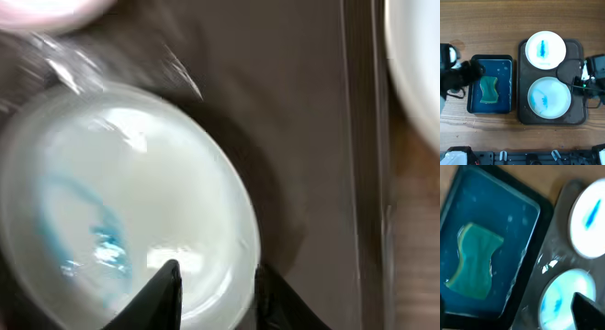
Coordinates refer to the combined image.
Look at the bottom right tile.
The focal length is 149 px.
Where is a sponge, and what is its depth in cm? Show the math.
Location: (473, 267)
Opposite edges: (465, 295), (483, 227)
Size in the image = √((483 - 465)² + (295 - 227)²) = 70 px
Physical size ≈ 11.8 cm
Depth = focal length × physical size / size in the image = 149 × 11.8 / 70 = 25.1 cm
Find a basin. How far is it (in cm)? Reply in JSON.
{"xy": [514, 227], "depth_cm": 30.0}
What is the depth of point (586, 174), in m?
0.37
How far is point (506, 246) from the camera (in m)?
0.30
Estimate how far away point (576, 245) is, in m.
0.38
